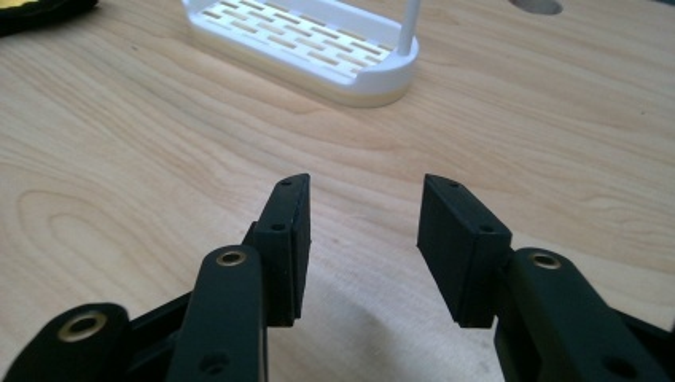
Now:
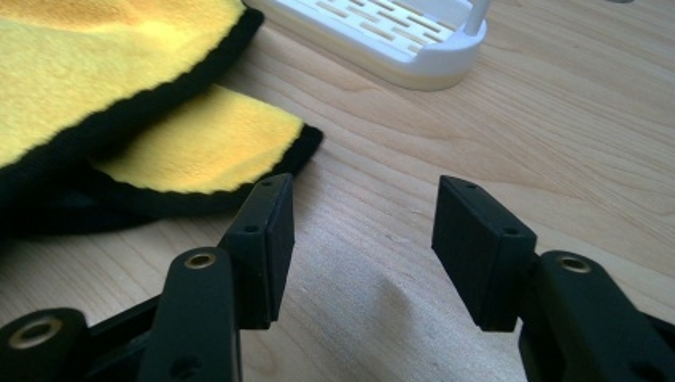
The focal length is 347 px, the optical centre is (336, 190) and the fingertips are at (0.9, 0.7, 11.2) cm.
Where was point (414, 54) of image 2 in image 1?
[356, 76]
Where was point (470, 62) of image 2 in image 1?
[410, 79]
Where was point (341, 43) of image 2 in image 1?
[290, 72]
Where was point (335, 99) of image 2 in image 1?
[286, 122]
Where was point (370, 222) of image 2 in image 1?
[318, 229]
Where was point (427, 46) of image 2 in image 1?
[367, 68]
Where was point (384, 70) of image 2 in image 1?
[330, 93]
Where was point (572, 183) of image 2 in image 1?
[503, 180]
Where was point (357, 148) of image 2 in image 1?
[306, 165]
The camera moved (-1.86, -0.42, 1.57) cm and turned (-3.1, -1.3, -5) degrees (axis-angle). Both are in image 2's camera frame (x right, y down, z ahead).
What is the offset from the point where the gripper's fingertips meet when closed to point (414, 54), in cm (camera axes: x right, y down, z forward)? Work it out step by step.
Match in image 1: (356, 76)
Lens distortion: small
With the camera's turn undone = (356, 76) rotated by (3.1, 1.3, 5) degrees = (375, 57)
Parallax in x = 375 − 414 = -39 px
Pixels from centre = 375 − 336 = 39 px
Depth = (focal length × move right − pixels from centre × move ahead) / parallax = (347 × (-1.86) − 39 × 1.57) / (-39) = (-645.42 − 61.23) / (-39) = -706.65 / (-39) = 18.1 cm
Right of the camera = (x − centre x) × depth / focal length = (414 − 336) × 18.1 / 347 = 4.1 cm
Down from the camera = (y − centre y) × depth / focal length = (54 − 190) × 18.1 / 347 = -7.1 cm
From the fingertips = (right, down, depth) − fingertips = (4.1, -7.1, 18.1) − (0.9, 0.7, 11.2) = (3.2, -7.8, 6.9) cm
Would closing now pinch that exact spot? no
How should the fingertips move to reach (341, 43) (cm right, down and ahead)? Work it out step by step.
Match in image 1: (290, 72)
Lens distortion: small
With the camera's turn undone = (290, 72) rotated by (3.1, 1.3, 5) degrees = (309, 48)
Parallax in x = 309 − 341 = -32 px
Pixels from centre = 309 − 336 = -27 px
Depth = (focal length × move right − pixels from centre × move ahead) / parallax = (347 × (-1.86) − (-27) × 1.57) / (-32) = (-645.42 − (-42.39)) / (-32) = -603.03 / (-32) = 18.8 cm
Right of the camera = (x − centre x) × depth / focal length = (341 − 336) × 18.8 / 347 = 0.3 cm
Down from the camera = (y − centre y) × depth / focal length = (43 − 190) × 18.8 / 347 = -8.0 cm
From the fingertips = (right, down, depth) − fingertips = (0.3, -8.0, 18.8) − (0.9, 0.7, 11.2) = (-0.6, -8.7, 7.6) cm
Would closing now pinch that exact spot? no
